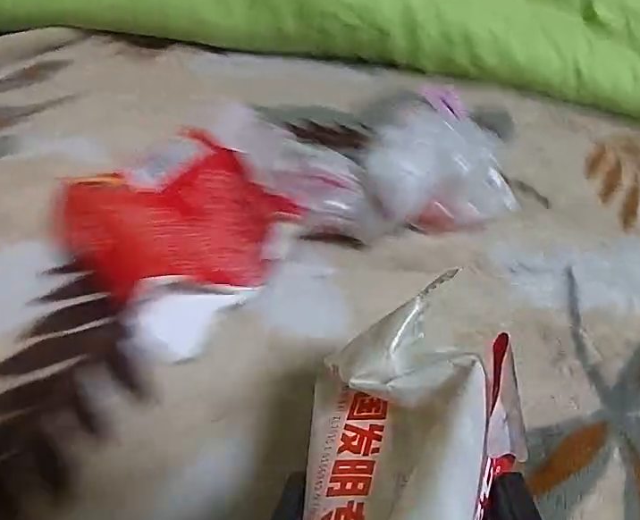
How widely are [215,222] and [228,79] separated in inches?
5.61

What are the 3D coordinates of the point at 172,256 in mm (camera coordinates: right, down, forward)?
(-49, -2, 179)

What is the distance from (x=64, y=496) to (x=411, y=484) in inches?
4.15

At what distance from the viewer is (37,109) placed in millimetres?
267

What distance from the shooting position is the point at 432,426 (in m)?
0.09

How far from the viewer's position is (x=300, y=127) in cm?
27.7

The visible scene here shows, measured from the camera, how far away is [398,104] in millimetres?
307

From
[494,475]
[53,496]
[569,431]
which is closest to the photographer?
[494,475]

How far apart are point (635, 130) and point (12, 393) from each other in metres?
0.39

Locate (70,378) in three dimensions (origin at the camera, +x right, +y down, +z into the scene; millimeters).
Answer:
(-79, 34, 157)

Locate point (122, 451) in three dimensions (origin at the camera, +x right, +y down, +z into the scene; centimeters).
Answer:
(-5.8, 5.2, 14.3)

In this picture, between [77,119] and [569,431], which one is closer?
[569,431]

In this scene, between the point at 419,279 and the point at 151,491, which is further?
the point at 419,279

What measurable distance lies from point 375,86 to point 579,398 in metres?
0.22

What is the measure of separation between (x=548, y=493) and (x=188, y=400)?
113 millimetres

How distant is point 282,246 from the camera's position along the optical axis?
20.9 cm

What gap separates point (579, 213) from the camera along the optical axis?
249 millimetres

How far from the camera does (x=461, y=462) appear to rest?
0.08 meters

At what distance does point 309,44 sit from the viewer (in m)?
0.33

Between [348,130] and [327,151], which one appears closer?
[327,151]

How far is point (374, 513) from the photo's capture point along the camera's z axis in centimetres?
8.3

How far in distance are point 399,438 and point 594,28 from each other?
38.5 cm

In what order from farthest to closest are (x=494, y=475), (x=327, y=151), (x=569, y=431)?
(x=327, y=151) > (x=569, y=431) > (x=494, y=475)
